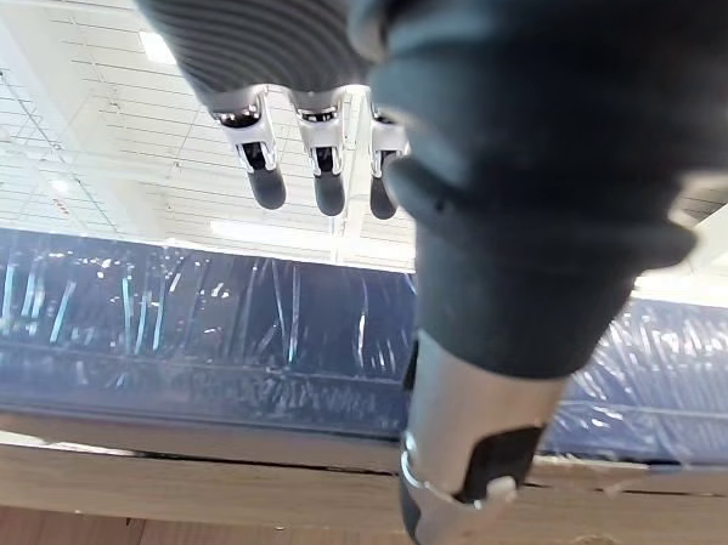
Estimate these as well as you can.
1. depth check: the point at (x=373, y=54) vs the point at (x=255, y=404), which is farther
point at (x=255, y=404)
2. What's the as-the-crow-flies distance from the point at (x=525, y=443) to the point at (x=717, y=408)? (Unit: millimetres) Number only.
99
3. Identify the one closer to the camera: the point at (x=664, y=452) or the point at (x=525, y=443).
point at (x=525, y=443)
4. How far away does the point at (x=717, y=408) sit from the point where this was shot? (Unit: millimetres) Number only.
114
